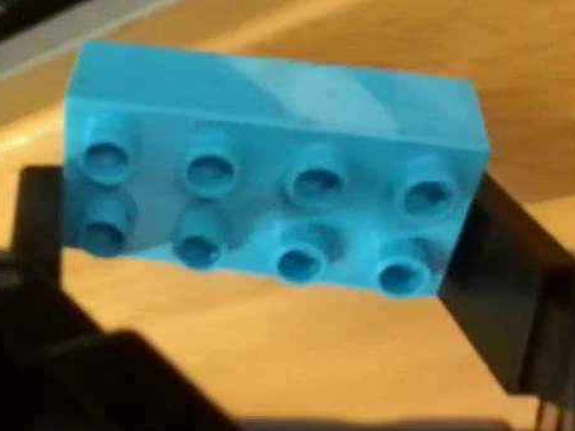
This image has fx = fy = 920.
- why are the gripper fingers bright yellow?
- They aren't, they're black.
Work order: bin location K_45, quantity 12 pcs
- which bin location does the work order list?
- The work order lists bin location K_45.
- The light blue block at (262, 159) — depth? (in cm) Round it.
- Estimated at 14cm.
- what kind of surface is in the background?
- It looks like a light brown wooden surface, with sunlight falling on it.
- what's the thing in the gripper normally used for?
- It's a toy building brick, used for snapping together with others to build things.
